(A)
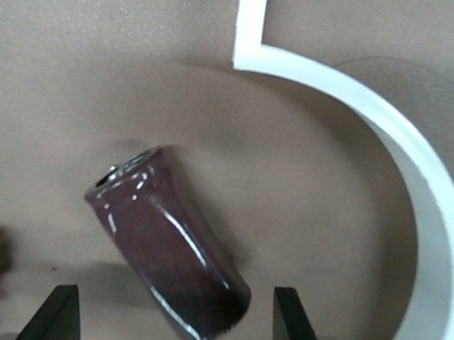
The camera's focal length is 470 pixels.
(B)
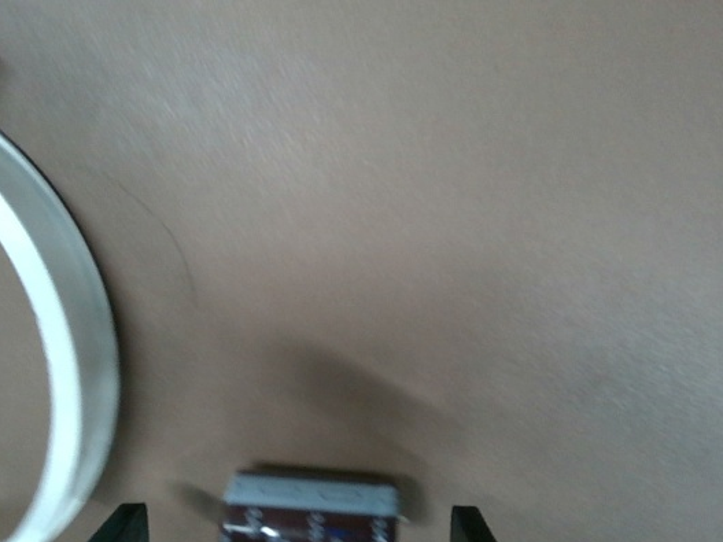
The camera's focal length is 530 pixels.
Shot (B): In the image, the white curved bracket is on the left.
